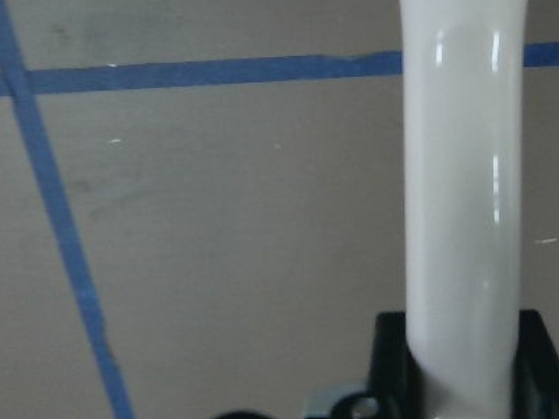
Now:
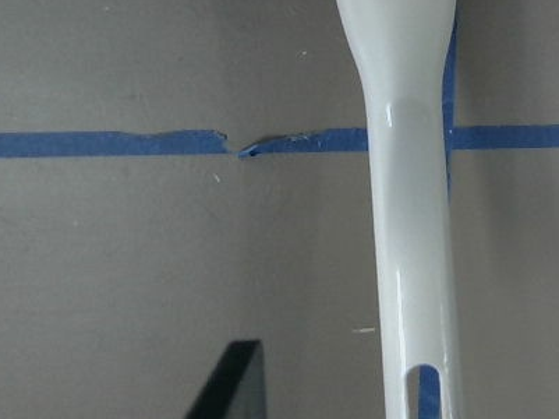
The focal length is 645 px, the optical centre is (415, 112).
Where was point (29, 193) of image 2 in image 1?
[235, 118]
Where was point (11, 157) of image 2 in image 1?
[218, 83]
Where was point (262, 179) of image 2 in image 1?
hidden
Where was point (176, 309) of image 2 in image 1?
[370, 224]
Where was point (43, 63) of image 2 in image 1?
out of view
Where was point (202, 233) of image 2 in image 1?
[398, 152]
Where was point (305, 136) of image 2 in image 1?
hidden
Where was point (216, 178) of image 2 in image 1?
hidden
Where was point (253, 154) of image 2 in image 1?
hidden
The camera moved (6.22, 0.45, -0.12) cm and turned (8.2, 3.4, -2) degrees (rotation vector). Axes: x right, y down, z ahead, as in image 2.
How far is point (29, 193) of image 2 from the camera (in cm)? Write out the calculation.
Same point in image 1: (235, 118)
Lens distortion: small
Without the rotation = (235, 118) rotated by (-8.2, -3.4, 2) degrees = (189, 205)
Shift in x = 189 - 29 = 160 px
Pixels from centre = 189 - 415 = -226 px
Depth = (focal length * move right - pixels from centre * move ahead) / shift = (645 * 6.22 - (-226) * (-0.12)) / 160 = (4011.9 - 27.12) / 160 = 3984.78 / 160 = 24.9 cm
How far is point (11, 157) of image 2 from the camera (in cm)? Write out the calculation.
Same point in image 1: (218, 83)
Lens distortion: small
Without the rotation = (218, 83) rotated by (-8.2, -3.4, 2) degrees = (174, 168)
Shift in x = 174 - 11 = 163 px
Pixels from centre = 174 - 415 = -241 px
Depth = (focal length * move right - pixels from centre * move ahead) / shift = (645 * 6.22 - (-241) * (-0.12)) / 163 = (4011.9 - 28.92) / 163 = 3982.98 / 163 = 24.4 cm
